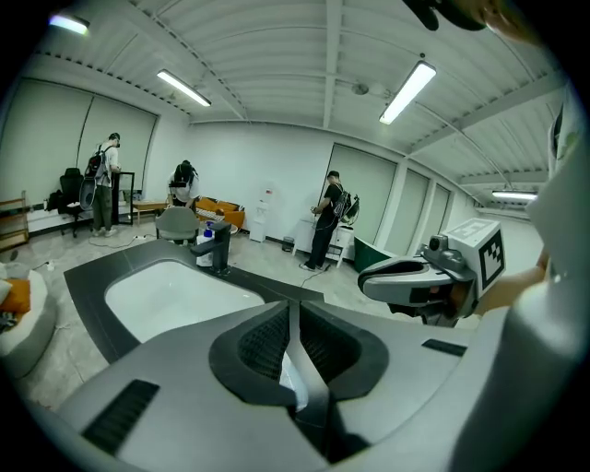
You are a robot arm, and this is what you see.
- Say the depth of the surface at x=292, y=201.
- 3125 millimeters
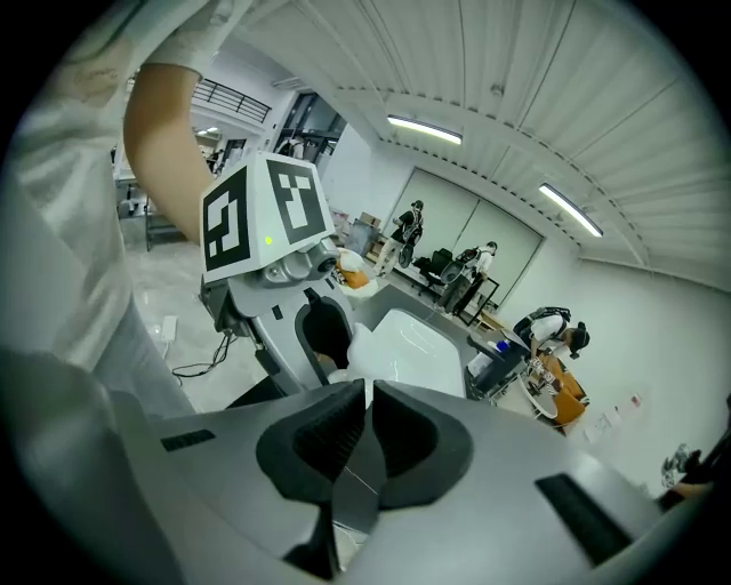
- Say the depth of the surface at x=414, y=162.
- 3600 millimeters
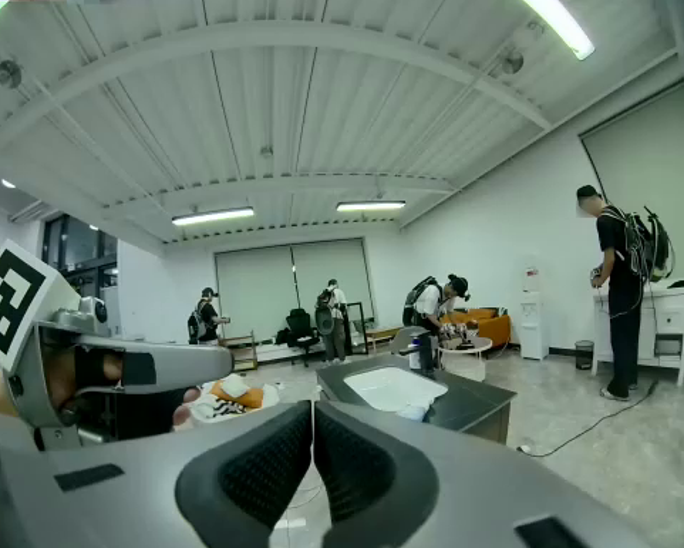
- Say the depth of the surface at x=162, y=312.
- 3665 millimeters
